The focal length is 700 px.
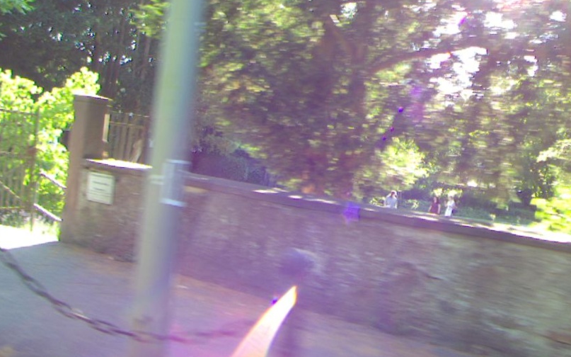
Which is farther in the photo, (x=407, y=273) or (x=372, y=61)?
(x=372, y=61)

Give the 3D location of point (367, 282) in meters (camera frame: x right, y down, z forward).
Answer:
(0.68, 0.82, 5.67)

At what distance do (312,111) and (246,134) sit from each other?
1.38m

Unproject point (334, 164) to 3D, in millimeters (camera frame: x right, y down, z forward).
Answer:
(612, -167, 8528)

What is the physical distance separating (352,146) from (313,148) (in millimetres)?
453

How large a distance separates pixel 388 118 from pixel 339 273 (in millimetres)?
3547

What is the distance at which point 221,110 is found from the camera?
8.08 metres

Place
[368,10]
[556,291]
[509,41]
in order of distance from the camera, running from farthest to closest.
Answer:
[368,10] → [509,41] → [556,291]

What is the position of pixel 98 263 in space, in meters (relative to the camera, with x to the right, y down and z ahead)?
(-1.85, 0.82, 7.27)

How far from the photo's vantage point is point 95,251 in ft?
25.3

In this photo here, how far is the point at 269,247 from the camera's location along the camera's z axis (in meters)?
6.28

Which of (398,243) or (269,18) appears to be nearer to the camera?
(398,243)

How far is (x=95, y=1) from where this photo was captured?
23.5m

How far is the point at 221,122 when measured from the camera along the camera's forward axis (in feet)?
29.4

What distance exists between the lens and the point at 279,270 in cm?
620

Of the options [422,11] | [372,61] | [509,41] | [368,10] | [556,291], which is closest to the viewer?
[556,291]

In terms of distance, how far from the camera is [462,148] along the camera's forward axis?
6.55 m

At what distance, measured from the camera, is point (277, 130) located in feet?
27.0

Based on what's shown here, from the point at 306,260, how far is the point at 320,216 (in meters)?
0.39

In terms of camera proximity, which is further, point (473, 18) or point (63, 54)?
point (63, 54)

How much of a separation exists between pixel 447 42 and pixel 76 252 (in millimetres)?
4424

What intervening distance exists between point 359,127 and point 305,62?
3.84ft

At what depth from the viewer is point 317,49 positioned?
851cm
